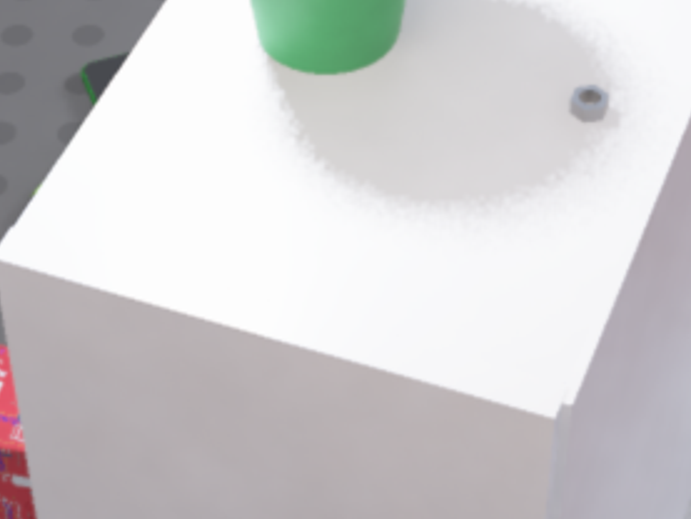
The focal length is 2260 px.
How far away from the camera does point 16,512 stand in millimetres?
1113

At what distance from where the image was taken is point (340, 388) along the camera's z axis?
30.18 inches

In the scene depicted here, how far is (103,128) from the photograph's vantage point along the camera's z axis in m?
0.83

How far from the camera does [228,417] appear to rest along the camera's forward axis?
80.2cm

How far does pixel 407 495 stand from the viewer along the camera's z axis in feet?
2.61

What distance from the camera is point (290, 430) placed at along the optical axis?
2.604ft

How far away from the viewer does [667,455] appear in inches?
42.54
